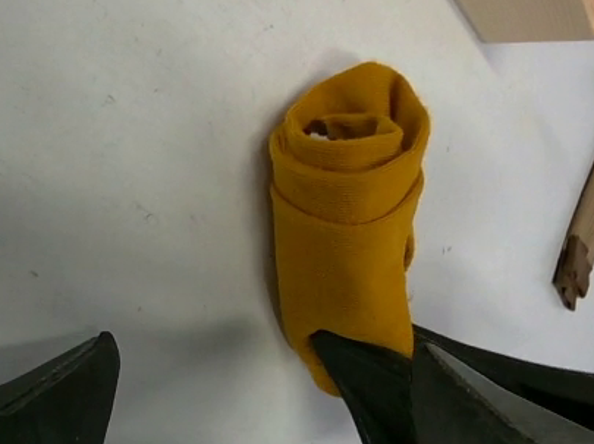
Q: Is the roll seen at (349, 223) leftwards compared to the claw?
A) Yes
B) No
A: B) No
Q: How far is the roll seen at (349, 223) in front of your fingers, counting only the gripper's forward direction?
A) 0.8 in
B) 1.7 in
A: B) 1.7 in
